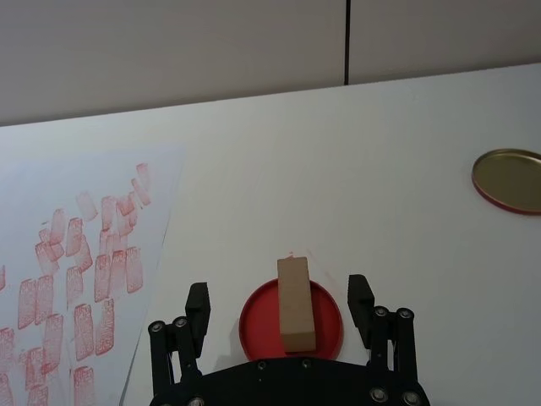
Query: Need to know the nearer one: the spot at pixel (229,275) or the spot at pixel (289,280).
[1] the spot at pixel (289,280)
[2] the spot at pixel (229,275)
Result: 1
Query: How far off is the spot at pixel (243,32) from whoever took this picture?
[1] 6.4 inches
[2] 13.1 inches
Result: 2
Query: How much distance lies between the spot at pixel (189,374) and the spot at pixel (243,32), point to point?
[1] 12.3 inches
[2] 24.5 inches
[3] 48.8 inches
[4] 6.2 inches
Result: 1
Query: How far is the spot at pixel (229,275) from the spot at pixel (332,54)?
[1] 1.2 inches
[2] 2.4 inches
[3] 4.8 inches
[4] 9.9 inches
Result: 4
Query: Of the spot at pixel (332,54) and the spot at pixel (281,276), which sits deeper in the scene?
[1] the spot at pixel (281,276)
[2] the spot at pixel (332,54)
Result: 2
Query: Depth to the spot at pixel (142,115), please.
[1] 15.5 inches
[2] 5.3 inches
[3] 9.0 inches
Result: 1
Query: Need depth of the spot at pixel (189,374) from the camera.
[1] 5.3 inches
[2] 10.8 inches
Result: 1
Query: how far apart the spot at pixel (142,115) and the spot at pixel (281,276)
[1] 21.6 inches
[2] 11.4 inches
[3] 6.0 inches
[4] 3.2 inches
Result: 2
